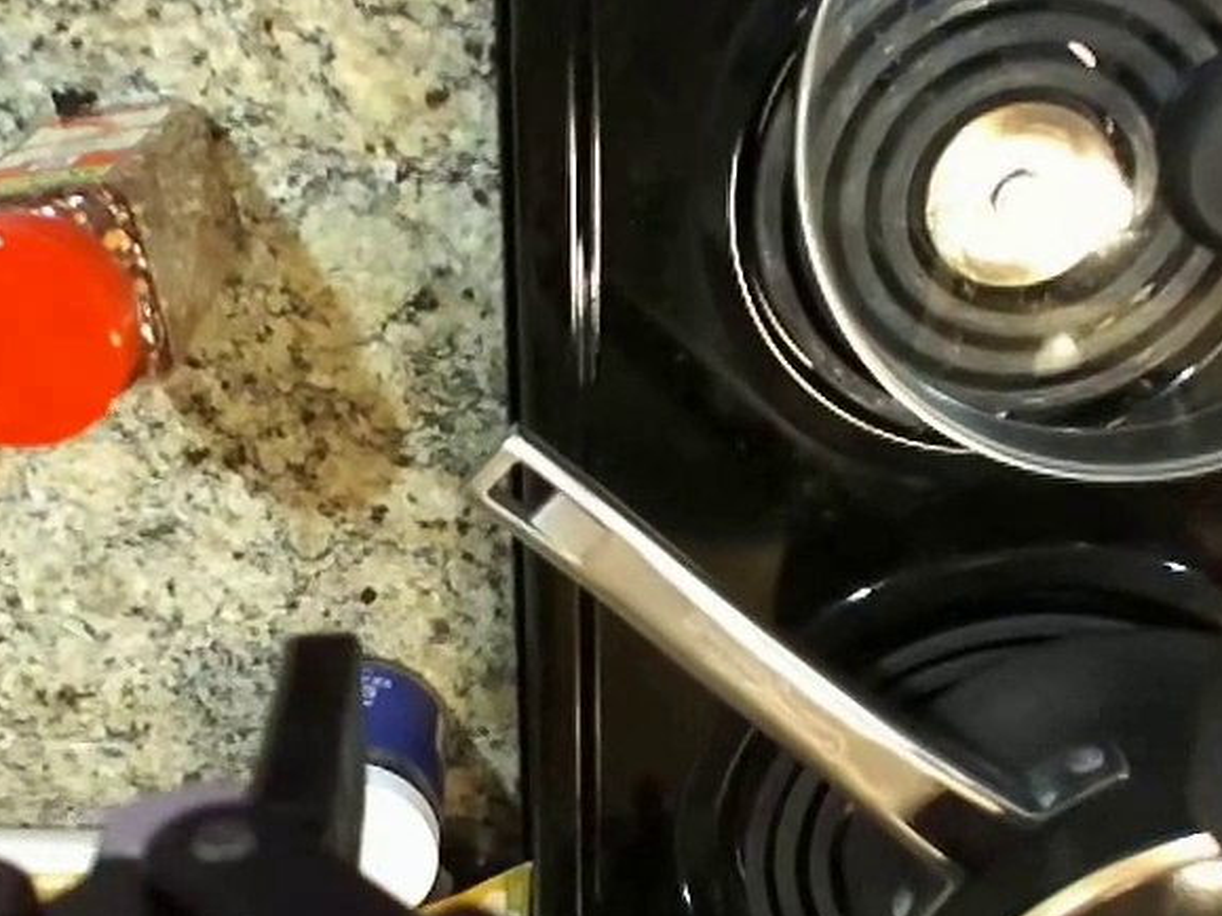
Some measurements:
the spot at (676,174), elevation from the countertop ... 2 inches
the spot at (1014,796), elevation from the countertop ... 6 inches
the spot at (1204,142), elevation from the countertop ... 6 inches
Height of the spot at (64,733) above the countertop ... 0 inches
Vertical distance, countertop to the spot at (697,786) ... 2 inches
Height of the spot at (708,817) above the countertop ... 2 inches
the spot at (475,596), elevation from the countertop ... 0 inches
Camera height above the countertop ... 20 inches
